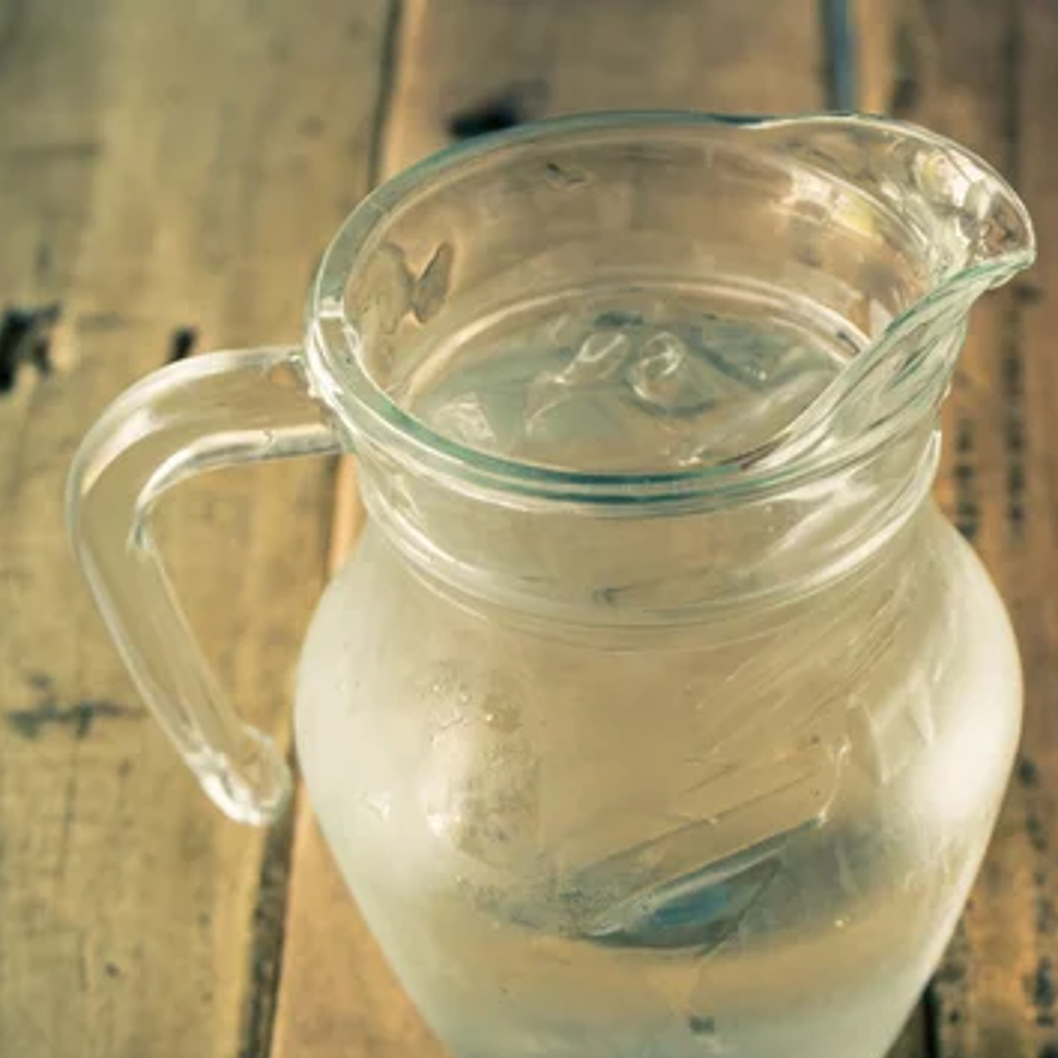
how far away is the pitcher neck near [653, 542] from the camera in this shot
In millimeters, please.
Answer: About 569 millimeters
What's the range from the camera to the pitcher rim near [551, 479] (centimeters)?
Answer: About 56 centimeters
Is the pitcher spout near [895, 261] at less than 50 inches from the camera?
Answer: Yes
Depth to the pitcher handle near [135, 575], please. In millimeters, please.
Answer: About 628 millimeters
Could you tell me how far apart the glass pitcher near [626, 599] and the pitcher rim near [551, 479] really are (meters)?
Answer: About 0.03 meters
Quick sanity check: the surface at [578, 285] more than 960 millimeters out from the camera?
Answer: No
